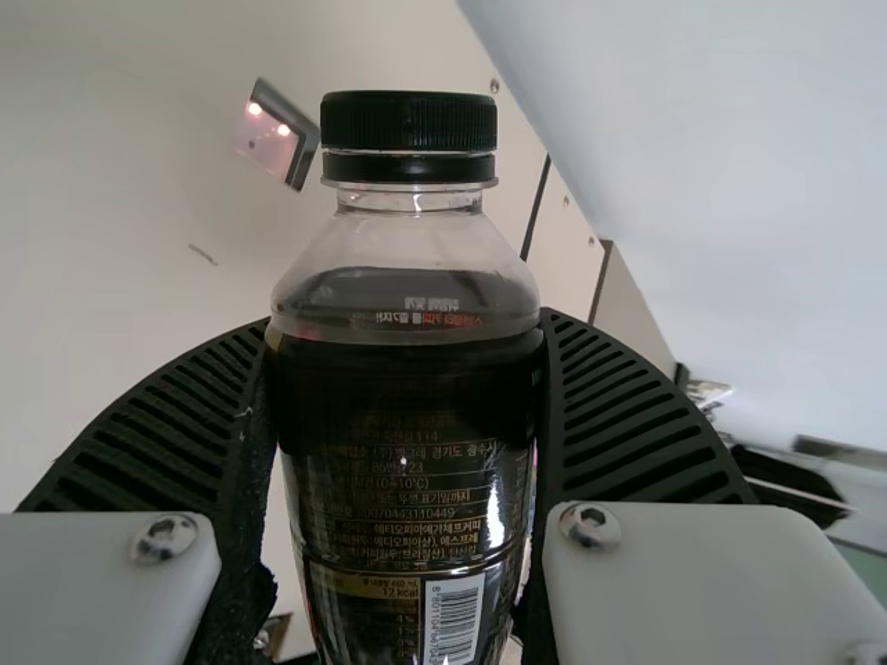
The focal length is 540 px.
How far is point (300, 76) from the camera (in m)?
0.391
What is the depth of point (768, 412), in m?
1.581
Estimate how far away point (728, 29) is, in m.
0.499
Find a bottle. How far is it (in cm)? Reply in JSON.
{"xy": [405, 338], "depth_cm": 9.9}
